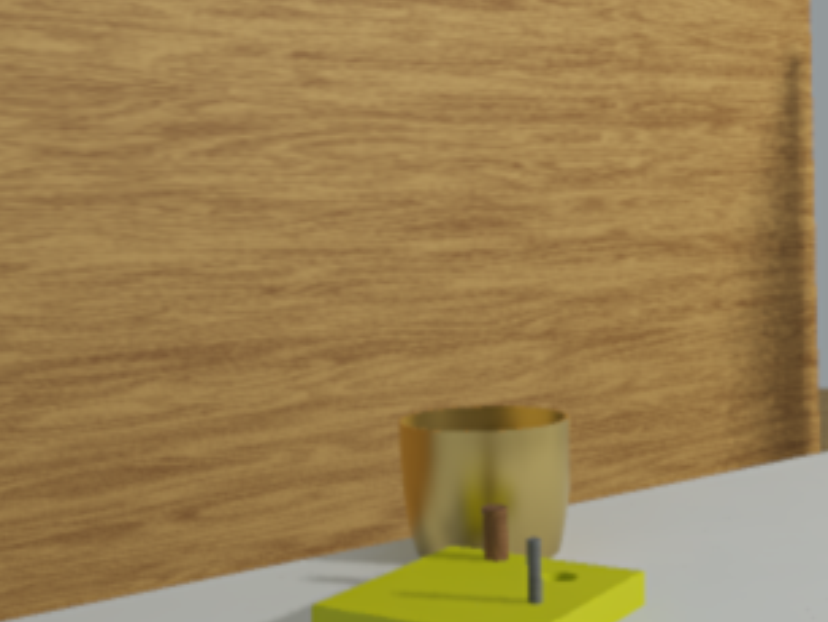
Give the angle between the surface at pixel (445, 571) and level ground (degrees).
0

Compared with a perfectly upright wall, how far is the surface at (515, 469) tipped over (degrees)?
1

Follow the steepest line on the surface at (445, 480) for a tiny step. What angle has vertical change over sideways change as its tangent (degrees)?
88

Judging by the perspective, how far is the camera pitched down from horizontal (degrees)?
4

